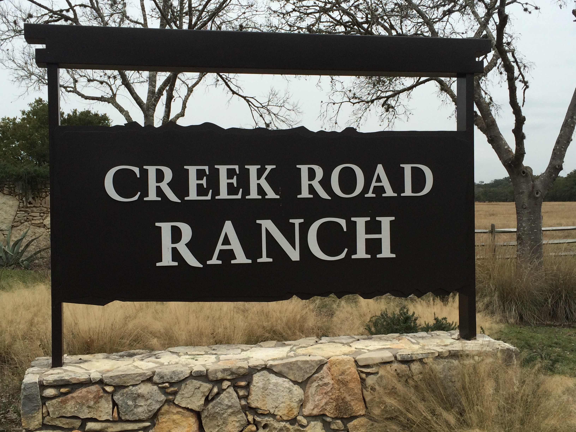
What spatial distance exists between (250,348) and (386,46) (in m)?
2.43

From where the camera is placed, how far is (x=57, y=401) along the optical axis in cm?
291

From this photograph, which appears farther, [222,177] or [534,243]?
[534,243]

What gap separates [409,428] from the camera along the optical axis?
9.71ft

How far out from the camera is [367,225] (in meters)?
3.38

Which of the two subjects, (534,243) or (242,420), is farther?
(534,243)

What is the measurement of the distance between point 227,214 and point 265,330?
259cm

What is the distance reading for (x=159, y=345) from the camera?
16.2ft

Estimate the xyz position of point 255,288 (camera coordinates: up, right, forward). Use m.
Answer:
(-0.51, -0.23, 3.28)

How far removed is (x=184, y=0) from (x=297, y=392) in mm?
10157

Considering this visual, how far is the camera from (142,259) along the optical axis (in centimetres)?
320

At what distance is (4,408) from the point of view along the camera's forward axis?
3.93 metres

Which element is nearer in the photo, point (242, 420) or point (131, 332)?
point (242, 420)

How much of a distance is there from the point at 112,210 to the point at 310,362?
1692 millimetres

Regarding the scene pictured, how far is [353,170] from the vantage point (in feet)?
11.0

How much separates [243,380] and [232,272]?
0.73 metres

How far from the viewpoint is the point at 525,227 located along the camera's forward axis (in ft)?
25.1

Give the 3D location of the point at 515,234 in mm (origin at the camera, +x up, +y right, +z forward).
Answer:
(-808, 9864, 20281)

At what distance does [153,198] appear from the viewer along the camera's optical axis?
3193mm

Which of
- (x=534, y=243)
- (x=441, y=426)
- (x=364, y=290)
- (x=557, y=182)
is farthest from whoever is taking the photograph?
(x=557, y=182)

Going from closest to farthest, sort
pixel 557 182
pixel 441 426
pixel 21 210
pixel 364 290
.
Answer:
pixel 441 426 → pixel 364 290 → pixel 21 210 → pixel 557 182

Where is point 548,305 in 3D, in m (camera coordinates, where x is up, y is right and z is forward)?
(-1.24, 3.60, 6.45)

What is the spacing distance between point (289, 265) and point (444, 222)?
119 centimetres
